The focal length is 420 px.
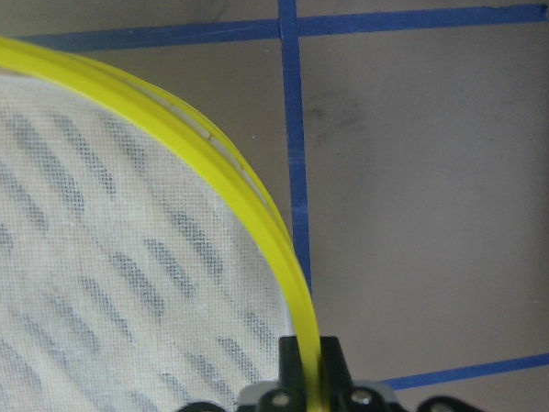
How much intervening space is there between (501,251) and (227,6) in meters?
0.232

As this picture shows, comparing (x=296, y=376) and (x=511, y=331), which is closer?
(x=296, y=376)

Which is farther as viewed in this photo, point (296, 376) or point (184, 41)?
point (184, 41)

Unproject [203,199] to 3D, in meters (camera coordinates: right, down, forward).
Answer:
(-0.028, -0.003, 0.166)

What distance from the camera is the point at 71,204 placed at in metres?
0.164

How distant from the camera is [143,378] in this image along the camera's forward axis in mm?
187

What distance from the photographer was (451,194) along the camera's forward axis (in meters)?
0.268

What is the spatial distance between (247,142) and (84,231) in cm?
10.7

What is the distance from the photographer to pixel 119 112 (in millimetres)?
116

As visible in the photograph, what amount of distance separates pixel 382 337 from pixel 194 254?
17.2cm

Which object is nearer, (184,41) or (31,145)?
(31,145)

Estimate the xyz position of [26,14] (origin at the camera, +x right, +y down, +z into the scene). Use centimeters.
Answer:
(-12.5, -9.7, 21.3)

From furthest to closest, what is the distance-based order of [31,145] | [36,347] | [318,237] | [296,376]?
[318,237] > [36,347] > [31,145] > [296,376]

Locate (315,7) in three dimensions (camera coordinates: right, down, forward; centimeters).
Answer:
(2.2, -10.8, 22.9)

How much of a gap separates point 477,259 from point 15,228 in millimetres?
266

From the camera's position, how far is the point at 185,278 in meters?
0.176

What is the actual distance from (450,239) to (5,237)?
24.6 centimetres

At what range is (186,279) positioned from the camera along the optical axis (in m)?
0.176

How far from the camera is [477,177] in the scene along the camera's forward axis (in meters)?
0.267

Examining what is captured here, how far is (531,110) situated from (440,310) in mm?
142

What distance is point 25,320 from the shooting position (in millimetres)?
180

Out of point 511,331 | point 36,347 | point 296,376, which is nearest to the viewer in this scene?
point 296,376

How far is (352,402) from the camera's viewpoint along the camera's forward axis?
0.363ft
